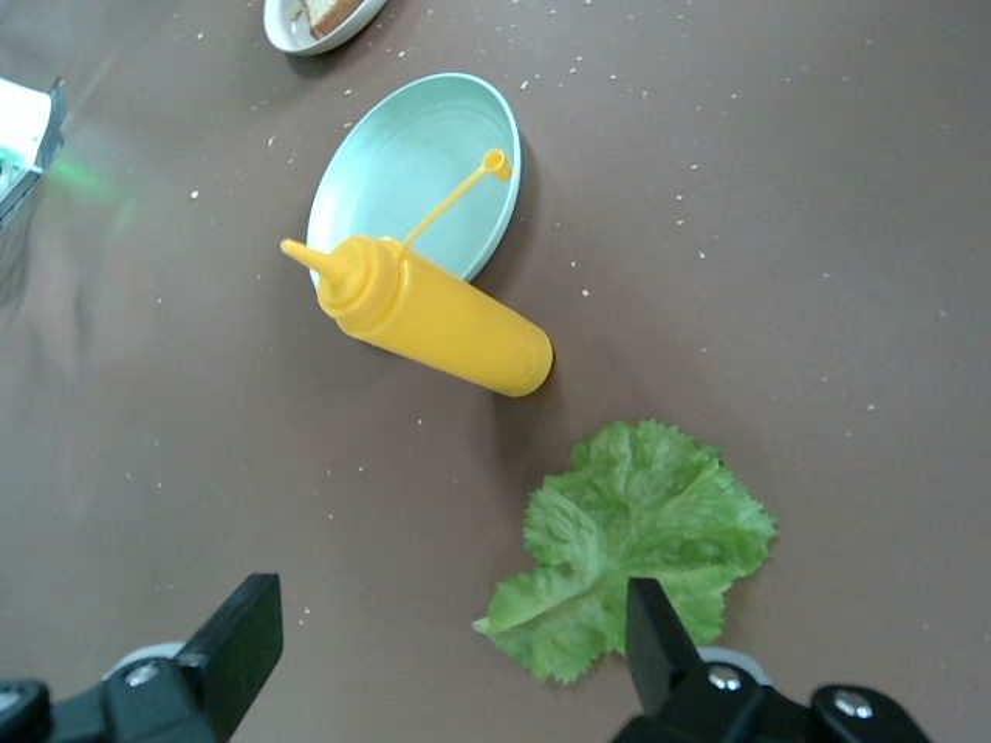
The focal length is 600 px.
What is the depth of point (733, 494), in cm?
28.3
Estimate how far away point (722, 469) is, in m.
0.29
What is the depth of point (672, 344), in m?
0.33
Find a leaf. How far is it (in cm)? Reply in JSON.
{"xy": [635, 550], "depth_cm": 30.3}
